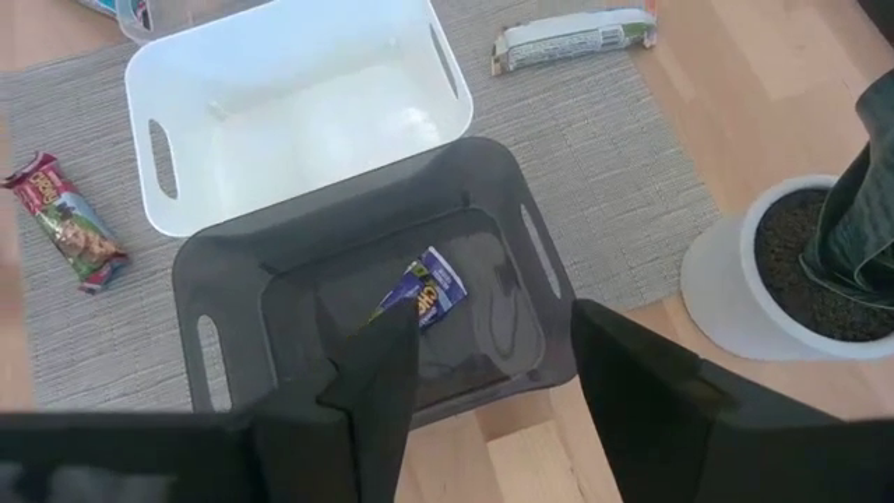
Distance, please: fingertips to the dark grey plastic bin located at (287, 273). [cm] Return JSON.
Answer: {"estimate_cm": 22.9}
